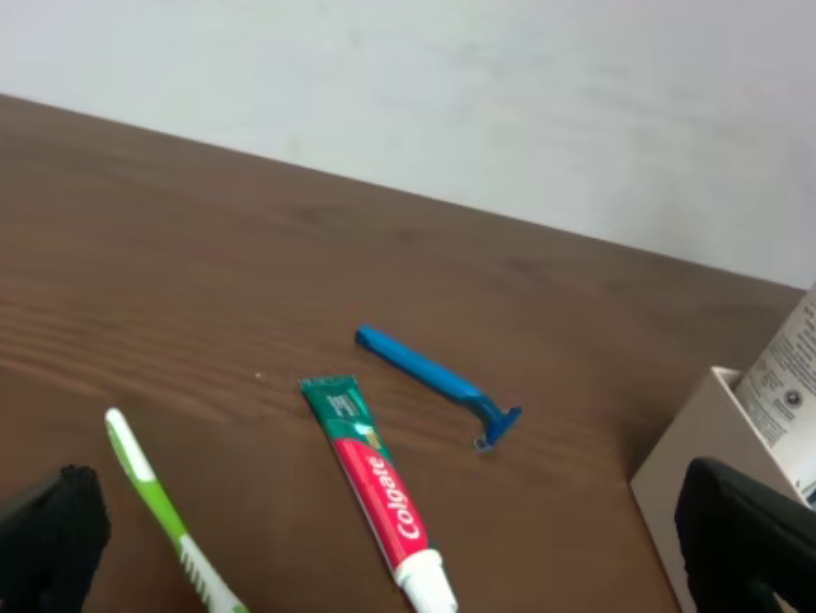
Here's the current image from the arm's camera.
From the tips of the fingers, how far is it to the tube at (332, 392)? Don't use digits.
Ten inches

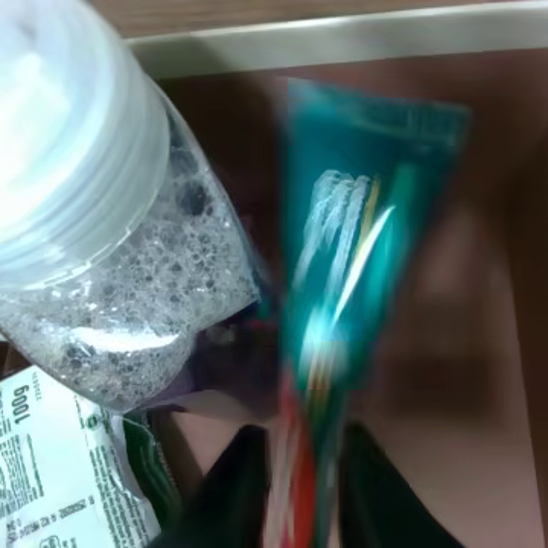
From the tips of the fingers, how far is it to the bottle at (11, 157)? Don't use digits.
Three inches

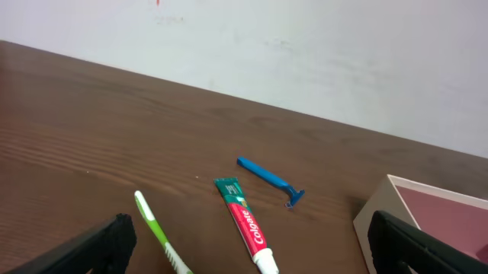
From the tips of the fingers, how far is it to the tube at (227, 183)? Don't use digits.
Ten inches

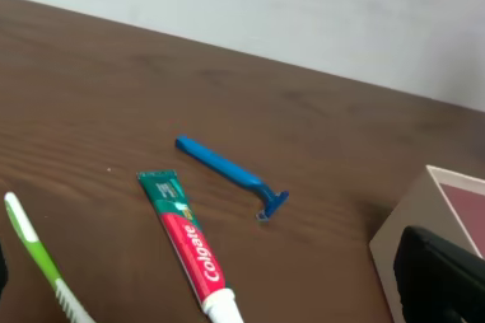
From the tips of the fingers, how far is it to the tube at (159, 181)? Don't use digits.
Ten inches

